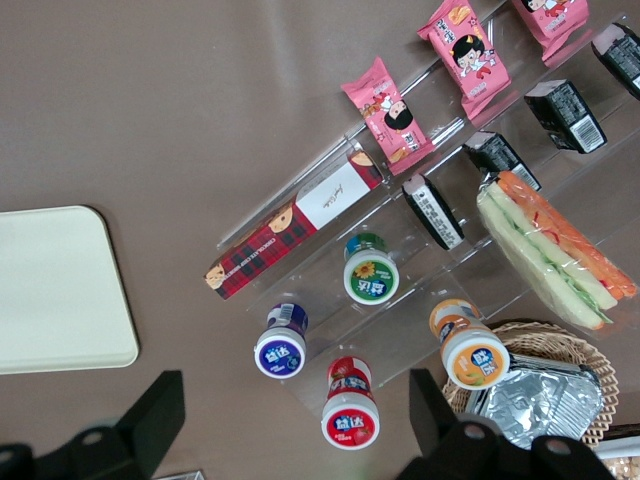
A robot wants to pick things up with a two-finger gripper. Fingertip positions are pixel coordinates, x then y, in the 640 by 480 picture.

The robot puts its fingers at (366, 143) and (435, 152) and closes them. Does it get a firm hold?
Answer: No

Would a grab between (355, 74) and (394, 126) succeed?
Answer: No

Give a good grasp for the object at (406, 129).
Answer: [[350, 118], [407, 92]]

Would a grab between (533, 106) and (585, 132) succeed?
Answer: No

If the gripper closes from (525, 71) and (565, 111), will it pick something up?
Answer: No

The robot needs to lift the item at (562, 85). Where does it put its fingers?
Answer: [[558, 71], [563, 159]]

